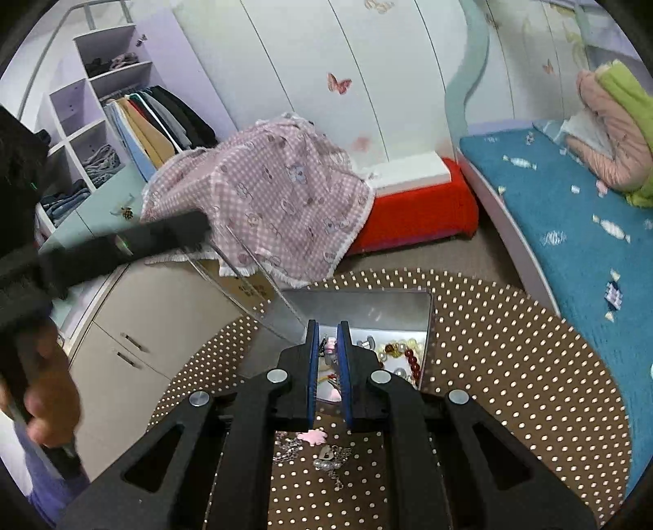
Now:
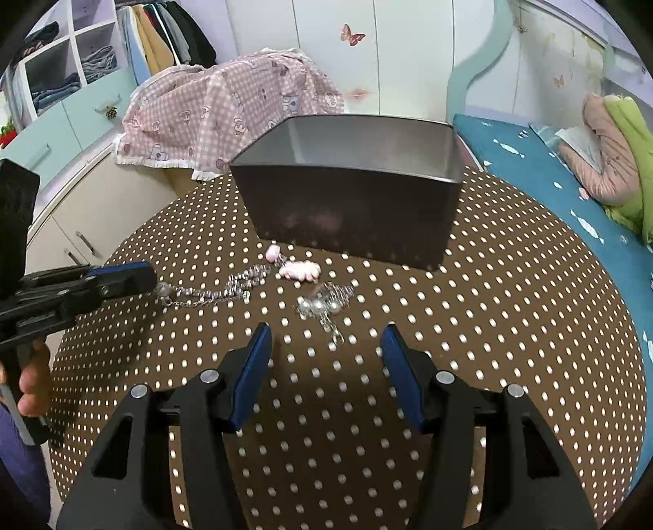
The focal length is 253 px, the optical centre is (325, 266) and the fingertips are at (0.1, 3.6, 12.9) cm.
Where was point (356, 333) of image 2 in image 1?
[352, 481]
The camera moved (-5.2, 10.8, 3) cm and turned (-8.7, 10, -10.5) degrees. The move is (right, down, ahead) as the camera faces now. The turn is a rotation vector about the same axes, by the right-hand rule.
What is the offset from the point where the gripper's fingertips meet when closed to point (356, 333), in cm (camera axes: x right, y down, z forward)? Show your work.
Same point in image 1: (352, 481)
Lens distortion: too large to triangulate
Estimated depth ≈ 13.7 cm
Right of the camera ≈ 1.7 cm
Down from the camera ≈ 3.8 cm
From the fingertips = (right, down, depth) − fingertips = (1.7, 3.8, 13.7) − (0.1, 3.6, 12.9) = (1.6, 0.2, 0.8) cm
If I closed now, would that point be between the fingertips? maybe
